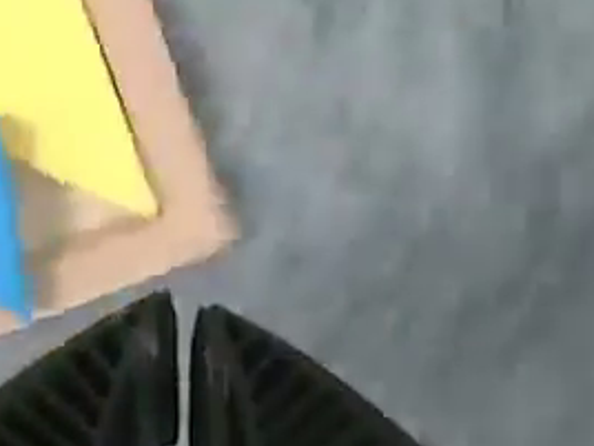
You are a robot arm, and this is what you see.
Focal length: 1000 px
Input: Say how far the surface at (198, 278) is from the surface at (111, 85).
(A) 1.0 inches
(B) 1.7 inches
Output: B
Input: Say how far the surface at (584, 384) is from the surface at (320, 353).
(A) 1.7 inches
(B) 2.3 inches
(C) 1.2 inches
Output: B
Input: Say how far the surface at (278, 387) is from the surface at (575, 76).
(A) 4.2 inches
(B) 8.1 inches
Output: A
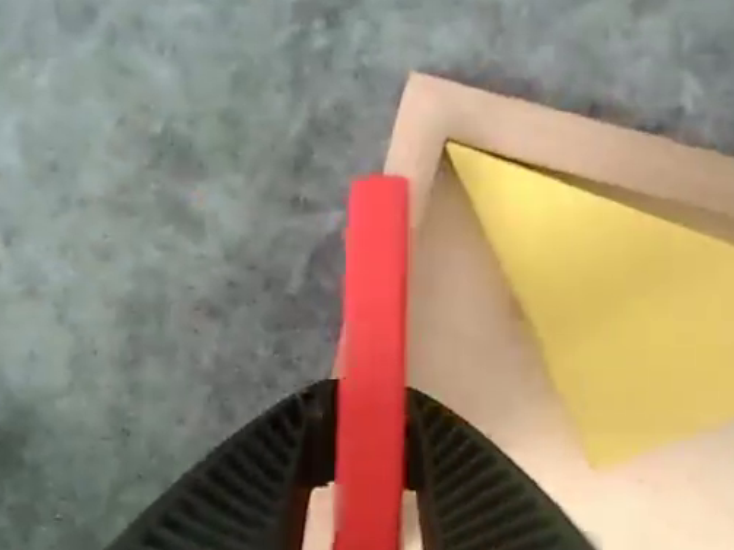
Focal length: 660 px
Input: Say how far the surface at (292, 435) is from the surface at (502, 499).
(A) 1.4 inches
(B) 0.9 inches
Output: A
Input: Say how far the surface at (223, 301) is from the surface at (545, 327).
(A) 3.9 inches
(B) 2.6 inches
(C) 6.0 inches
Output: B
Input: Say how far the surface at (585, 130) is from the surface at (352, 51).
(A) 1.8 inches
(B) 3.3 inches
(C) 0.6 inches
(D) 1.0 inches
Output: A
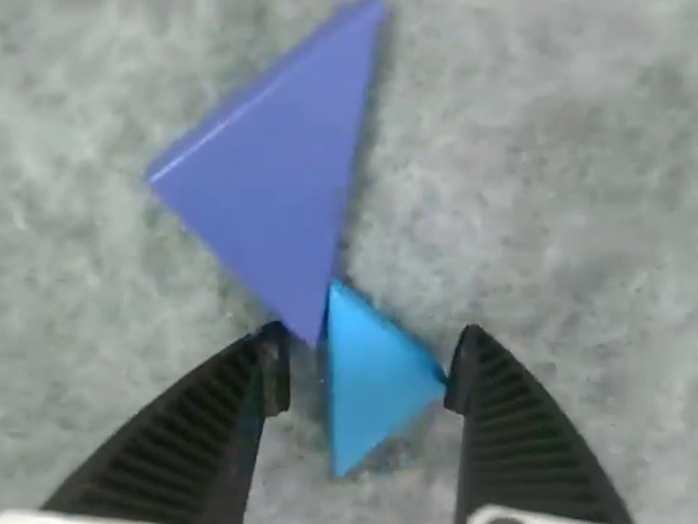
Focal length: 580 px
Input: Say how far the surface at (42, 430) is from the surface at (461, 249).
(A) 20.6 inches
(B) 11.7 inches
(C) 3.8 inches
(D) 6.7 inches
Output: C
Input: Say how far the surface at (420, 489) is from the surface at (341, 343).
(A) 15.9 inches
(B) 2.2 inches
(C) 4.2 inches
(D) 8.2 inches
Output: B
Input: Say how far the surface at (66, 337) is from the surface at (667, 515).
(A) 13.5 inches
(B) 6.3 inches
Output: B
